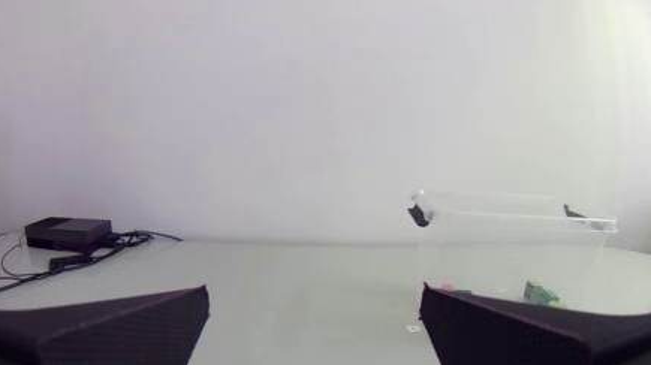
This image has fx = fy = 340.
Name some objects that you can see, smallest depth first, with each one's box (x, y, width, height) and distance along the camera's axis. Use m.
clear plastic bin: [412, 191, 205, 116]; 0.341 m
green object: [524, 280, 36, 25]; 0.362 m

